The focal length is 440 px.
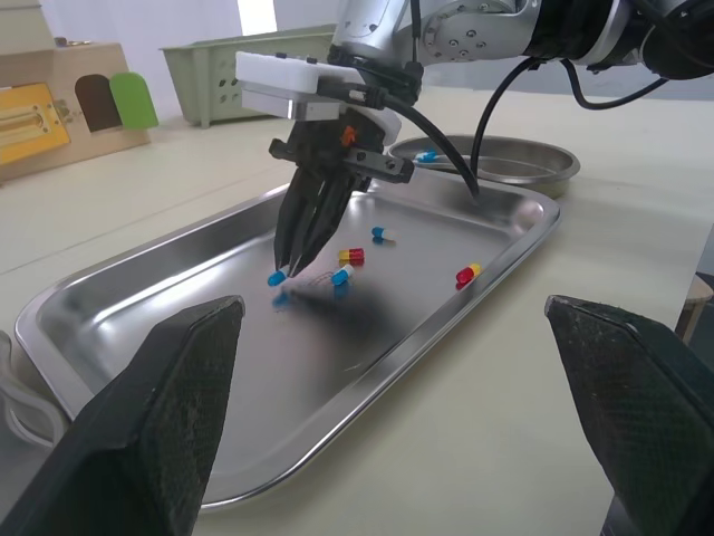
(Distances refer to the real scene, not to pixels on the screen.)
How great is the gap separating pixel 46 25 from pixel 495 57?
492mm

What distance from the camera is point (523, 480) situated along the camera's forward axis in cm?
15.9

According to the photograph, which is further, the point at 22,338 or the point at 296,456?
the point at 22,338

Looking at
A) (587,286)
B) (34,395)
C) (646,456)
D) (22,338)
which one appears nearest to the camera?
(646,456)

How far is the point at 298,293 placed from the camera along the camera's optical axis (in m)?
0.273

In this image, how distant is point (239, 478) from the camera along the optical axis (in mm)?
138

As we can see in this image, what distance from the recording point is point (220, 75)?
2.128 feet

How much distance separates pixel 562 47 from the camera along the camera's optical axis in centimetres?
28.1

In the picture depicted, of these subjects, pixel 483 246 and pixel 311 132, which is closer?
pixel 311 132

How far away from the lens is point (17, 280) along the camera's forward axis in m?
0.315

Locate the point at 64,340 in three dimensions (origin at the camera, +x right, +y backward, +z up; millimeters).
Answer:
(-162, -240, -39)

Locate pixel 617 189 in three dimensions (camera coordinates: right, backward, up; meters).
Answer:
(0.223, -0.375, 0.069)

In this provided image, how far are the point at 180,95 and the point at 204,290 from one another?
50.5 centimetres

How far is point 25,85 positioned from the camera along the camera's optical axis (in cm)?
50.2

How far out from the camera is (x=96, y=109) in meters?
0.564

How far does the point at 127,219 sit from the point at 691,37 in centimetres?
43.8

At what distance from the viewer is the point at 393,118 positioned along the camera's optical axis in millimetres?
268

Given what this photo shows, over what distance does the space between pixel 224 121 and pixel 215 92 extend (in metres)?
0.053

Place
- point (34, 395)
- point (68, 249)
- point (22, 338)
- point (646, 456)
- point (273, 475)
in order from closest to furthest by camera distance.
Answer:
point (646, 456) → point (273, 475) → point (34, 395) → point (22, 338) → point (68, 249)

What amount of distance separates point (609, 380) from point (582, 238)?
25.5 centimetres

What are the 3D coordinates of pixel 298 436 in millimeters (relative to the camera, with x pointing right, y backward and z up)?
(-21, -153, -58)

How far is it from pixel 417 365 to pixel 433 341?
2.5cm

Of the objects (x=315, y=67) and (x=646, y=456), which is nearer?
(x=646, y=456)
